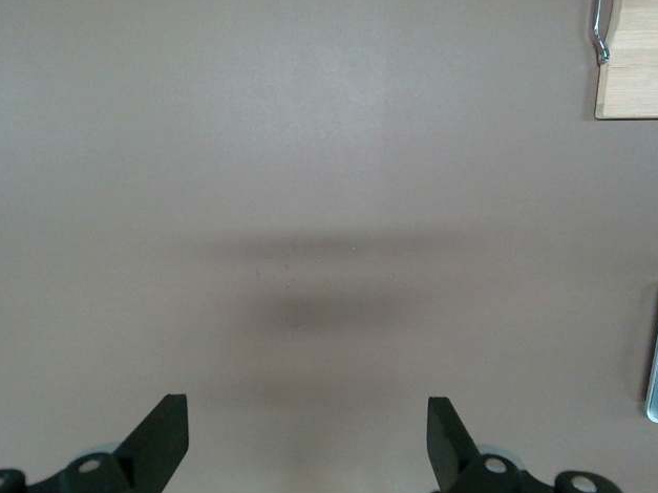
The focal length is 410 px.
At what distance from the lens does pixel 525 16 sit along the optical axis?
45.6 centimetres

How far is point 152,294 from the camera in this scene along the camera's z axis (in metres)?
0.534

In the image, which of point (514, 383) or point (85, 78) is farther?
point (514, 383)

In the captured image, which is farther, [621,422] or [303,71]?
[621,422]

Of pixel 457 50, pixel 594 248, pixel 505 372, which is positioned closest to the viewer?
pixel 457 50

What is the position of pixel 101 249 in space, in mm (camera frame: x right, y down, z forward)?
(-291, 3, 521)

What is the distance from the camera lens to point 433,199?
0.503 metres

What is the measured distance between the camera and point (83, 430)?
0.580 m

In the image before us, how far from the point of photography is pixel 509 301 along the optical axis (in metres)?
0.531

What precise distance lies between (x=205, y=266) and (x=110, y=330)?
16.2cm

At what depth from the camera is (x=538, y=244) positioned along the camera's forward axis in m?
0.514

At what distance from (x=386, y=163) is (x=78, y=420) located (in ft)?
1.831

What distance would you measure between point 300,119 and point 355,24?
12.1cm

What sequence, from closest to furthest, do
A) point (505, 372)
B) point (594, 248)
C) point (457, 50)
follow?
point (457, 50), point (594, 248), point (505, 372)

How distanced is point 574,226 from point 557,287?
8.3 centimetres

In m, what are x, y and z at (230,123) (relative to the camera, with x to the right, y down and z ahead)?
(-0.117, -0.146, 0.485)

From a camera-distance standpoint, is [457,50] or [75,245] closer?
[457,50]

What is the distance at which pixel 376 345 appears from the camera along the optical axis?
54.7cm

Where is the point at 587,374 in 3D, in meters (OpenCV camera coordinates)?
(0.359, 0.179, 0.553)

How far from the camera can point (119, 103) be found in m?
0.482

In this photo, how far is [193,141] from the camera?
490mm

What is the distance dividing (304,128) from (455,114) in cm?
18.0

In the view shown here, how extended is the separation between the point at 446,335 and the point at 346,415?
0.182 metres
